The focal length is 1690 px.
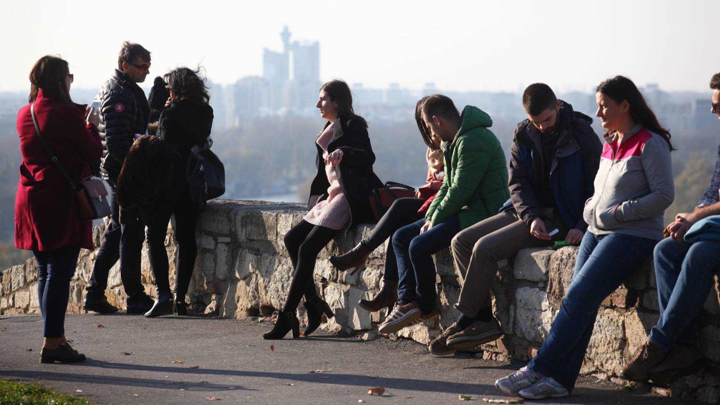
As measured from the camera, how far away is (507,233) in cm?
876

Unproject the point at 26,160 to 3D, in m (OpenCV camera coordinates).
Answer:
(-1.82, -0.23, 9.24)

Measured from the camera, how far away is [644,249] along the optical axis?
753cm

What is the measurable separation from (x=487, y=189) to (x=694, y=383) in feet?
7.87

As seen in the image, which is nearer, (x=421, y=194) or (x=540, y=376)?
(x=540, y=376)

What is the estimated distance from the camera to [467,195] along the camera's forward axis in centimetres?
934

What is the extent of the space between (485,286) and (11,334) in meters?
4.30

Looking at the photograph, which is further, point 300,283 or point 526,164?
point 300,283

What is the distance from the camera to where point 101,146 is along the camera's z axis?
9695mm

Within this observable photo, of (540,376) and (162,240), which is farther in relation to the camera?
(162,240)

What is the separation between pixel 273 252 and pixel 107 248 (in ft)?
4.85

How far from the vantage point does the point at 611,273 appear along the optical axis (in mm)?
7469

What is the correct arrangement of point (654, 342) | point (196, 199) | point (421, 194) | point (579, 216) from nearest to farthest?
point (654, 342), point (579, 216), point (421, 194), point (196, 199)

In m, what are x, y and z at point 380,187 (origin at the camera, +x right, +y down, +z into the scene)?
(0.13, -0.10, 10.98)

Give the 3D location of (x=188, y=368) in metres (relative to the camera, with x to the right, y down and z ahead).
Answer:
(-0.95, 0.92, 9.38)

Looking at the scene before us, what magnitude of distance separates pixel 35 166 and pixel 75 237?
0.45 metres

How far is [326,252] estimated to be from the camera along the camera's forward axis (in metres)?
11.5

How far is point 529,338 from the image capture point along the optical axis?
884 cm

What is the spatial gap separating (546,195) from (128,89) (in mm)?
4460

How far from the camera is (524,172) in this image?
895cm

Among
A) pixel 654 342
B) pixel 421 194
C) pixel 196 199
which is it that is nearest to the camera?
pixel 654 342

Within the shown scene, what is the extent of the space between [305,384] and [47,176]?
190 cm

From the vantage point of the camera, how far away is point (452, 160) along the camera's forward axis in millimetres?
9516
